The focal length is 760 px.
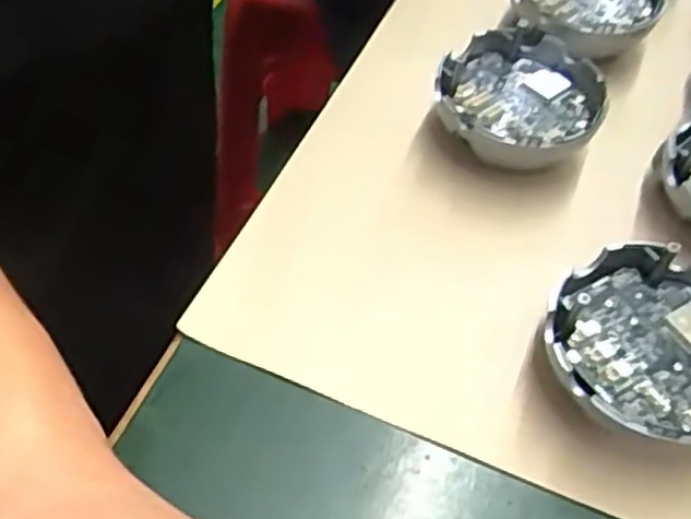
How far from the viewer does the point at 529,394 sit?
278 millimetres

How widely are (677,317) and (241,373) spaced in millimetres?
152

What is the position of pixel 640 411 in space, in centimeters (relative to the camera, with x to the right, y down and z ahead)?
(9.2, 4.7, 24.2)

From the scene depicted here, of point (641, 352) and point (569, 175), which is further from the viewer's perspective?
point (569, 175)

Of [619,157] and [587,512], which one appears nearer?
[587,512]

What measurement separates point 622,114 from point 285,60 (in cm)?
57.1

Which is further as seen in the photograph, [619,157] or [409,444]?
[619,157]

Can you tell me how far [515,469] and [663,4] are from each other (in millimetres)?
248

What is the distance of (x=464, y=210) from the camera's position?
350 mm

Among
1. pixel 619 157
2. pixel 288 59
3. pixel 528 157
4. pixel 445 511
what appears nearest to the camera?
pixel 445 511

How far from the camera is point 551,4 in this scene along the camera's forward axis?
0.372 metres

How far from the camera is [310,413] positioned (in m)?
0.266

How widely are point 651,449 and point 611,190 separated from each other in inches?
6.34

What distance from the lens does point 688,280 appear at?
27.3 centimetres

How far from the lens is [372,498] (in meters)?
0.249

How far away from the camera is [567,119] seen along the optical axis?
33.0 cm

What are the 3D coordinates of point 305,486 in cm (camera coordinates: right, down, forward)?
(-1.3, 7.5, 25.1)

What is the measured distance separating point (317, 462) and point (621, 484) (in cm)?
10.1

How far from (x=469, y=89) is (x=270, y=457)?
17.6 centimetres

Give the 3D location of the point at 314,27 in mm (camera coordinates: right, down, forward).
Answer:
(-34, -255, 833)

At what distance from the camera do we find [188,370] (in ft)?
0.889

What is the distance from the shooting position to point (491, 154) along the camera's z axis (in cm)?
31.8

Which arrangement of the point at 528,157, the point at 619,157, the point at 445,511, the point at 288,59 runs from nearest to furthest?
1. the point at 445,511
2. the point at 528,157
3. the point at 619,157
4. the point at 288,59
